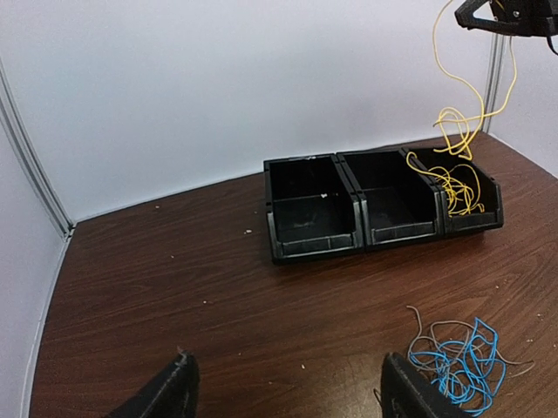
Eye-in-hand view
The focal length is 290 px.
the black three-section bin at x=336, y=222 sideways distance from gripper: Right 2.9 in
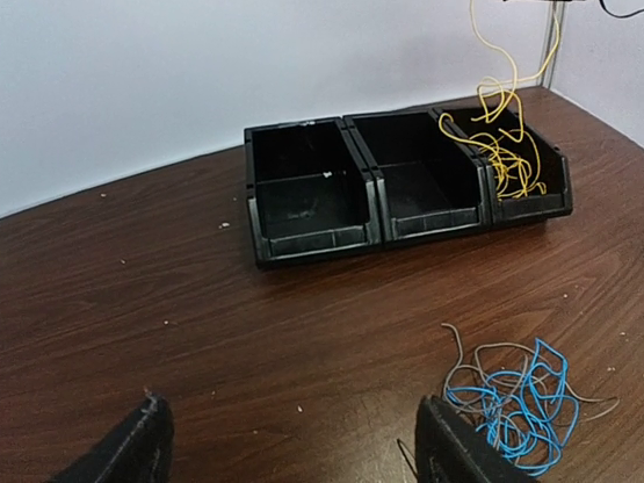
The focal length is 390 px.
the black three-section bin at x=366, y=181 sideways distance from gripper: Right 2.7 in
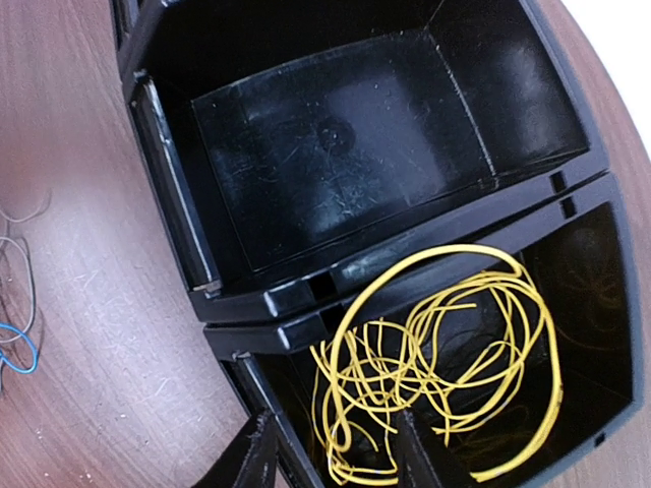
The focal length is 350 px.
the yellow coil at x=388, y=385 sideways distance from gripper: Right 1.1 in
